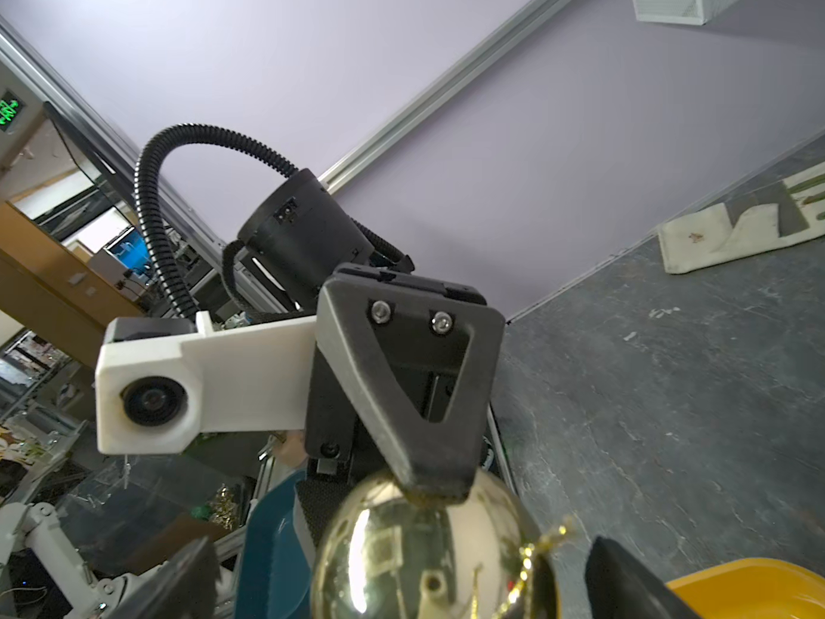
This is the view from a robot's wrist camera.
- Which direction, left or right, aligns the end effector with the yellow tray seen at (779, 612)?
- Right.
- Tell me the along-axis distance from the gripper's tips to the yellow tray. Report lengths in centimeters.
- 13.8cm.
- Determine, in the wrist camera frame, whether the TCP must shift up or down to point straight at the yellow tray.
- Down.
